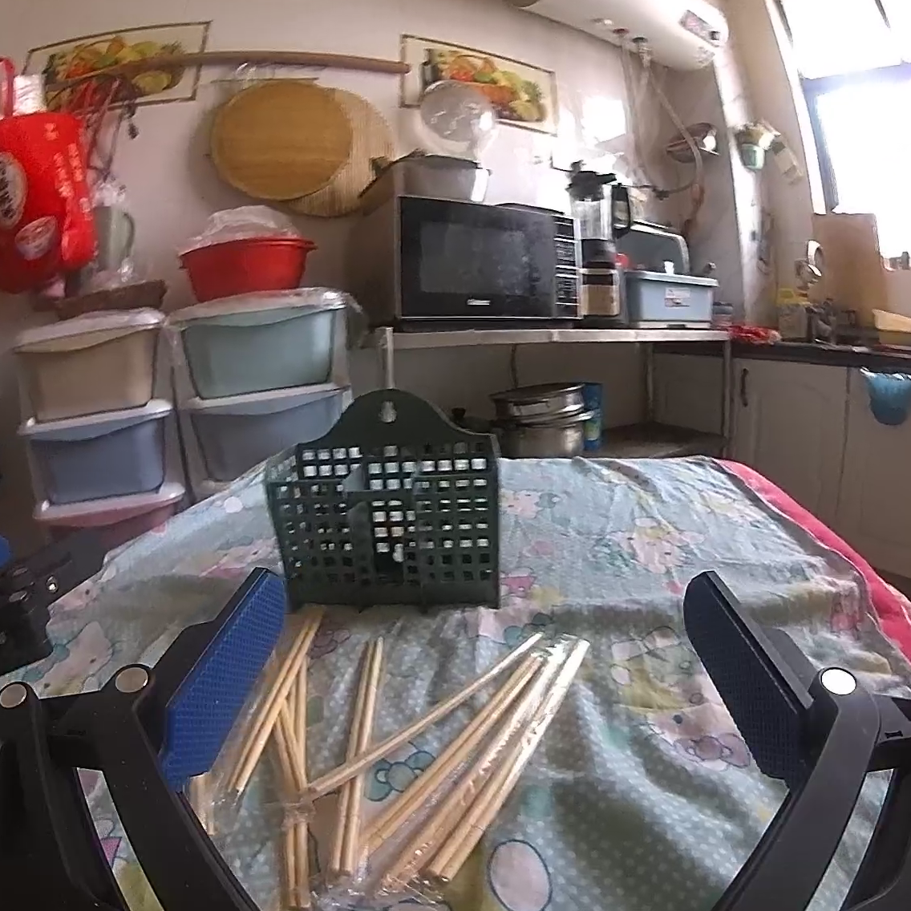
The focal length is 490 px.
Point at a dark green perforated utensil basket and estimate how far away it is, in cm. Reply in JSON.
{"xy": [384, 512], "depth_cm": 35.2}
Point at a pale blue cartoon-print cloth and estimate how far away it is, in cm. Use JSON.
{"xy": [638, 808], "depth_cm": 16.1}
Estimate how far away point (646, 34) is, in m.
1.292
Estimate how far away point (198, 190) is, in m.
0.960
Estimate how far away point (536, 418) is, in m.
1.144
